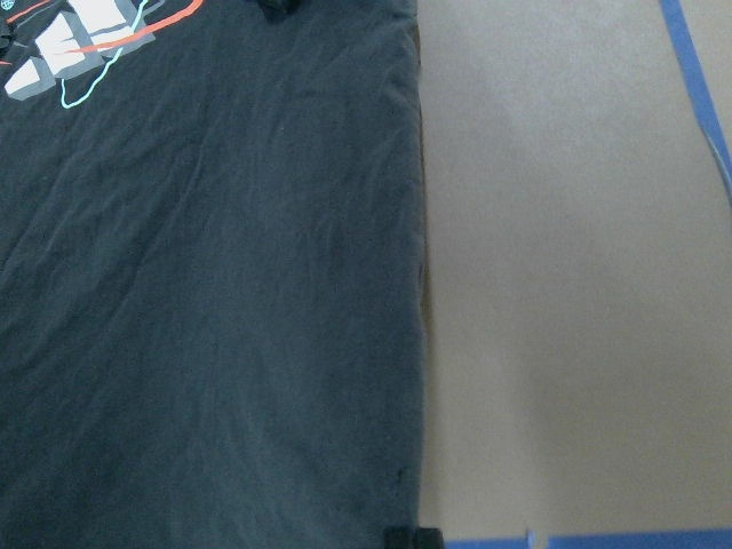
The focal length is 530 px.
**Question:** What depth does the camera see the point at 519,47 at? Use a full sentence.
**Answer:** The point at 519,47 is at a depth of 32.6 centimetres.

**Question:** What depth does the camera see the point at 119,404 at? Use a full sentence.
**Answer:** The point at 119,404 is at a depth of 32.9 centimetres.

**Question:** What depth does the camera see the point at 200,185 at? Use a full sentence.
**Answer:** The point at 200,185 is at a depth of 36.7 centimetres.

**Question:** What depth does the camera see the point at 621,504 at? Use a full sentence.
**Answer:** The point at 621,504 is at a depth of 25.5 centimetres.

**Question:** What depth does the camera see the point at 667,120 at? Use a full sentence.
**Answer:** The point at 667,120 is at a depth of 28.8 centimetres.

